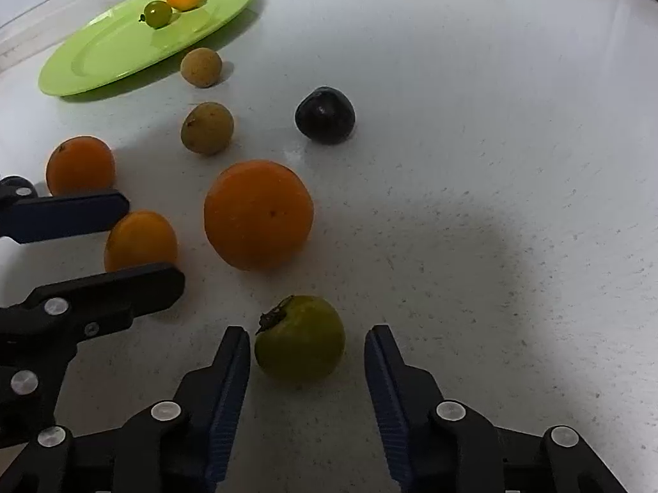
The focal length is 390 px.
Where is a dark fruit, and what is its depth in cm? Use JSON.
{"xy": [324, 115], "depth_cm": 17.7}
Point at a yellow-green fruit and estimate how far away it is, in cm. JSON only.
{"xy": [299, 343], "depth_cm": 11.3}
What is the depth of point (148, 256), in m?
0.14
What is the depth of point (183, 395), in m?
0.08
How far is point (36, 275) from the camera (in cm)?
17.3
